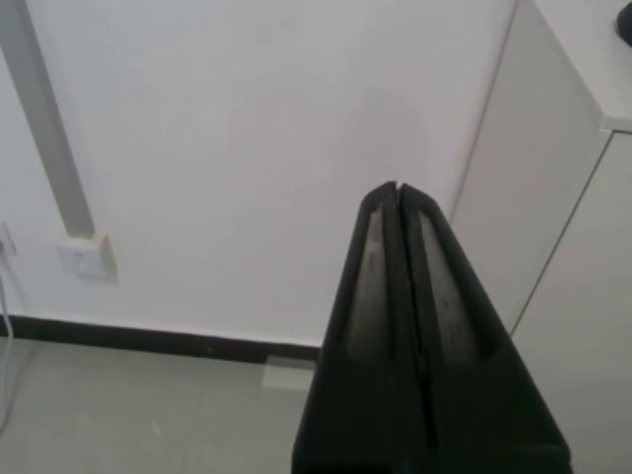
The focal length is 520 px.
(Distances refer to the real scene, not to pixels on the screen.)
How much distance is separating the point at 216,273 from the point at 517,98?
602 millimetres

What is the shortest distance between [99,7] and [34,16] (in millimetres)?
89

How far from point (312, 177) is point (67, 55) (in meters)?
0.363

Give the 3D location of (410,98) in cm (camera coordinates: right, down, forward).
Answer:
(12.6, -18.7, 68.2)

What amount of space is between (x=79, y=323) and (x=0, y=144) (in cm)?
41.1

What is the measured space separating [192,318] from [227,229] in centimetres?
25.7

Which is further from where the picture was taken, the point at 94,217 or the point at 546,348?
the point at 94,217

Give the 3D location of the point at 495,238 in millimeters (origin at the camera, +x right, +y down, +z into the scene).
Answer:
(207, 2, 587)

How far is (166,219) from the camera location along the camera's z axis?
2.831ft

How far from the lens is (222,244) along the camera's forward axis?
2.930 feet

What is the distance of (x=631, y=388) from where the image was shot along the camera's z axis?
57.9cm

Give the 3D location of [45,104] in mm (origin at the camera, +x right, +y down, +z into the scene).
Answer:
(-371, -183, 727)

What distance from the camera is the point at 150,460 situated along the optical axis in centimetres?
97.5

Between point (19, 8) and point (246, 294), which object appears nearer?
point (19, 8)

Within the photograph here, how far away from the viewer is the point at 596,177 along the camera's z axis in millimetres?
374

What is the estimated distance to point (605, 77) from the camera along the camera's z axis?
0.390 metres

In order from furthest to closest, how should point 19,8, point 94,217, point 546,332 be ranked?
point 94,217 → point 19,8 → point 546,332

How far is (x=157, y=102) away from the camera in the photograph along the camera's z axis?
2.367 feet

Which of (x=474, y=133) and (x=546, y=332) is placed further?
(x=474, y=133)

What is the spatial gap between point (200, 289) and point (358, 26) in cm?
56.5

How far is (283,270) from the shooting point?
924 millimetres

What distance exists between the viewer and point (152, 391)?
105.4 cm

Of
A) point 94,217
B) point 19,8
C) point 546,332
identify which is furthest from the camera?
point 94,217
